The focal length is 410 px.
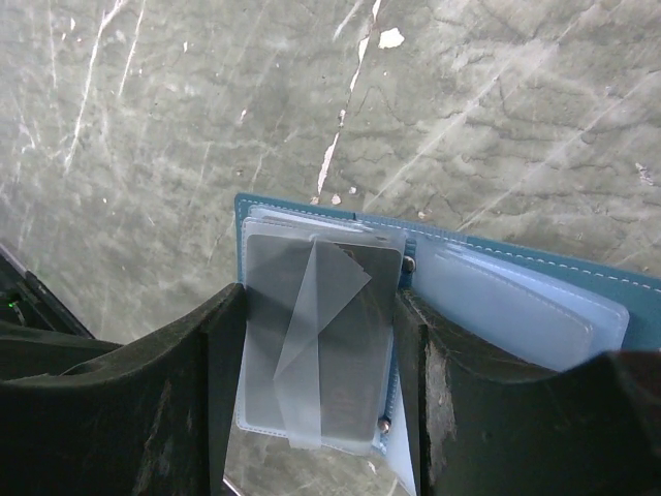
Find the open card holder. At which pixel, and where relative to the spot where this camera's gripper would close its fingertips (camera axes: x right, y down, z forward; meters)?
(641, 309), offset (0.086, 0.001, -0.040)

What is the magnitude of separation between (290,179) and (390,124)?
1.99 inches

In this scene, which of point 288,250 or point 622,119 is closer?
point 622,119

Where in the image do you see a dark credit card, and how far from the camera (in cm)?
(356, 309), 14.6 cm

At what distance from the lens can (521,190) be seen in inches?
4.89

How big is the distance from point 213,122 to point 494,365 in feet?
0.539

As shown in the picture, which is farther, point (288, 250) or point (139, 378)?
point (288, 250)

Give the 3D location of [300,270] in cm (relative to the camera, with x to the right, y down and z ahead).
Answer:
(-1.3, 0.9, 14.4)

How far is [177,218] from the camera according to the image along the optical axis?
0.220 meters

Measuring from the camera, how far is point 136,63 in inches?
8.26

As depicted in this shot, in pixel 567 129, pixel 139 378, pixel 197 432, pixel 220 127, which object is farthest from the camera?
pixel 220 127

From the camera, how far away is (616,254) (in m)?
0.114

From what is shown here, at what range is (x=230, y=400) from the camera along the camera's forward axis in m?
0.120

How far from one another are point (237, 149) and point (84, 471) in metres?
0.149

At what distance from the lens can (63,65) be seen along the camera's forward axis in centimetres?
24.8

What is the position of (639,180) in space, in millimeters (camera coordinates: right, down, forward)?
(81, -17, 108)

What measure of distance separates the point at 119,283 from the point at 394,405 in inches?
8.01

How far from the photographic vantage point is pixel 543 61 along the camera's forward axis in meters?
0.114

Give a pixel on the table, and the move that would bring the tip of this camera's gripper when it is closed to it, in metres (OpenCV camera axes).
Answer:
(156, 124), offset (-0.092, -0.080, 0.062)

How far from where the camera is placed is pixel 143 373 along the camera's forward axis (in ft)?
0.238
